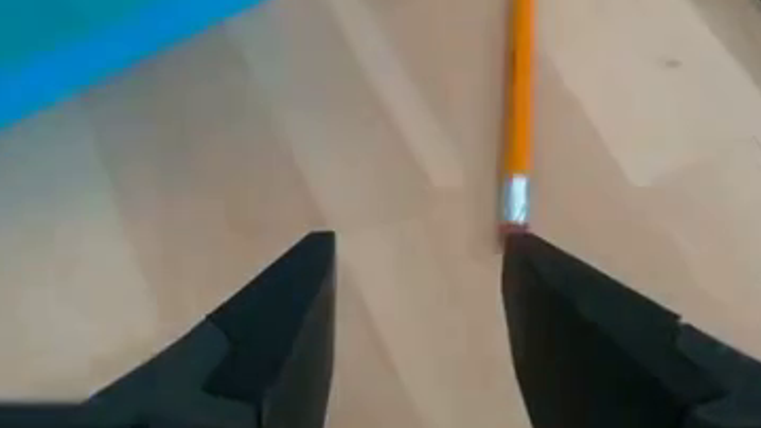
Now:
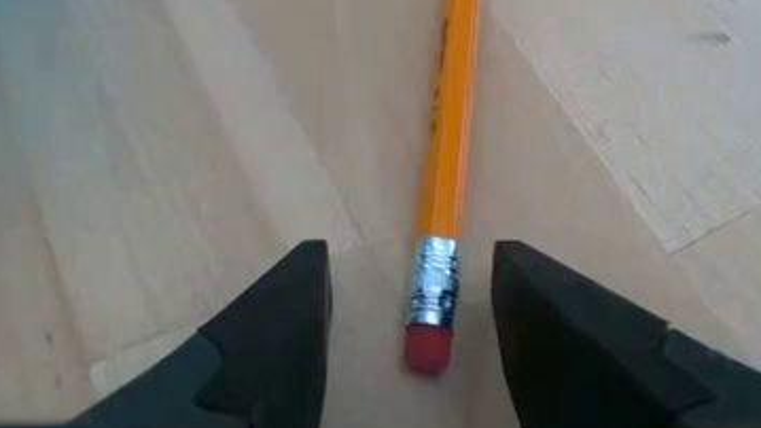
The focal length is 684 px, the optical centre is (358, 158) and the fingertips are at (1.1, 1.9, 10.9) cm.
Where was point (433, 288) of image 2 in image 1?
[516, 205]
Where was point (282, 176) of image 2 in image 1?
[421, 139]
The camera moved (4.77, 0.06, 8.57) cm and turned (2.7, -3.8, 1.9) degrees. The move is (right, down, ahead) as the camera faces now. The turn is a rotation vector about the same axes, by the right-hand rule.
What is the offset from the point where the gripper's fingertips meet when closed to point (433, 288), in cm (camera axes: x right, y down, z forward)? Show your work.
Same point in image 1: (516, 205)
Lens distortion: small
Without the rotation = (516, 205) rotated by (-2.7, 3.8, -1.9) degrees = (567, 233)
Parallax in x = 567 - 433 = 134 px
Pixels from centre = 567 - 358 = 209 px
Depth = (focal length * move right - pixels from centre * move ahead) / parallax = (684 * 4.77 - 209 * 8.57) / 134 = (3262.68 - 1791.13) / 134 = 1471.55 / 134 = 11.0 cm
Right of the camera = (x - centre x) * depth / focal length = (433 - 358) * 11.0 / 684 = 1.2 cm
Down from the camera = (y - centre y) * depth / focal length = (288 - 158) * 11.0 / 684 = 2.1 cm
From the fingertips = (right, down, depth) - fingertips = (1.2, 2.1, 11.0) - (1.1, 1.9, 10.9) = (0.1, 0.2, 0.1) cm
Between the fingers? yes
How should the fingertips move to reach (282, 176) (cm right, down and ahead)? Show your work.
Same point in image 1: (421, 139)
Lens distortion: small
Without the rotation = (421, 139) rotated by (-2.7, 3.8, -1.9) degrees = (467, 168)
Parallax in x = 467 - 282 = 185 px
Pixels from centre = 467 - 358 = 109 px
Depth = (focal length * move right - pixels from centre * move ahead) / parallax = (684 * 4.77 - 109 * 8.57) / 185 = (3262.68 - 934.13) / 185 = 2328.55 / 185 = 12.6 cm
Right of the camera = (x - centre x) * depth / focal length = (282 - 358) * 12.6 / 684 = -1.4 cm
Down from the camera = (y - centre y) * depth / focal length = (176 - 158) * 12.6 / 684 = 0.3 cm
From the fingertips = (right, down, depth) - fingertips = (-1.4, 0.3, 12.6) - (1.1, 1.9, 10.9) = (-2.5, -1.6, 1.7) cm
Between the fingers? no
